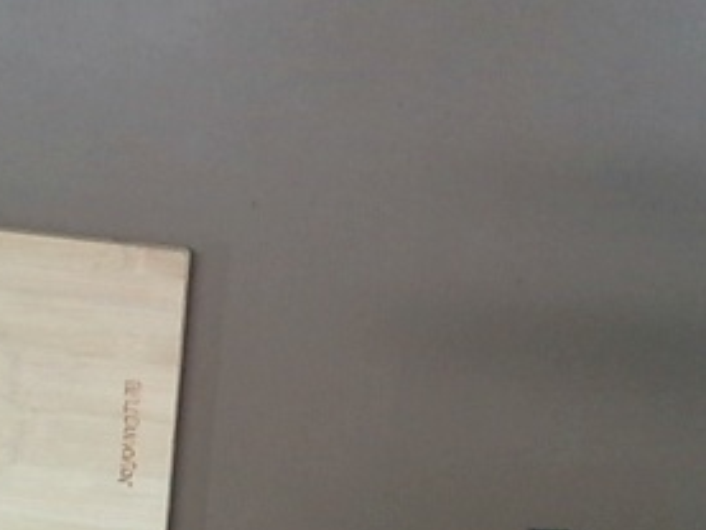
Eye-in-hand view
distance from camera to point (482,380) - 62 cm.
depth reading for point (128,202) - 59 cm.
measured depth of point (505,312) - 61 cm.
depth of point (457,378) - 62 cm.
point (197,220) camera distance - 60 cm.
